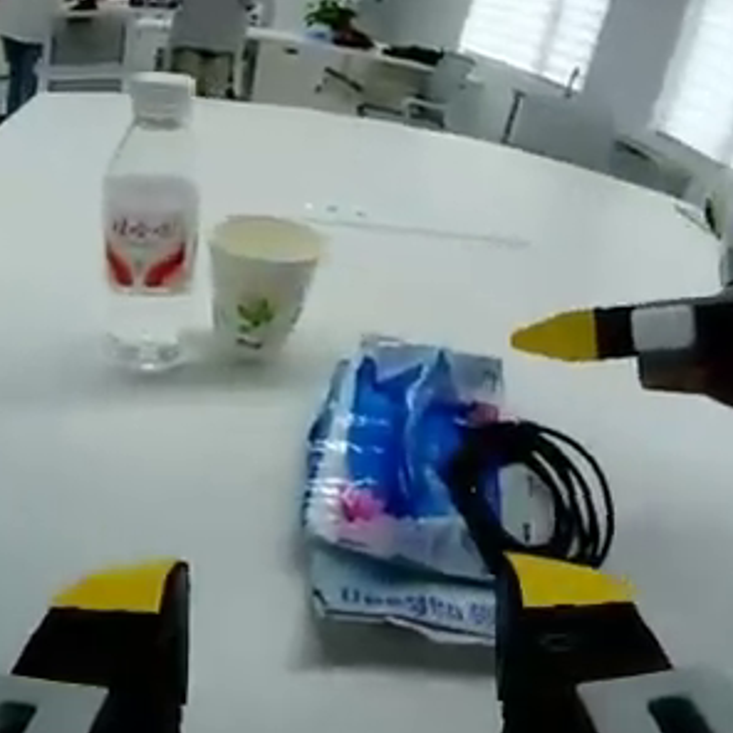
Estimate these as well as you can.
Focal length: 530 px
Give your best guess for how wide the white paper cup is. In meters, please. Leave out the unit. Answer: 0.058
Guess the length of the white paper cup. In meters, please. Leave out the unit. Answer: 0.089
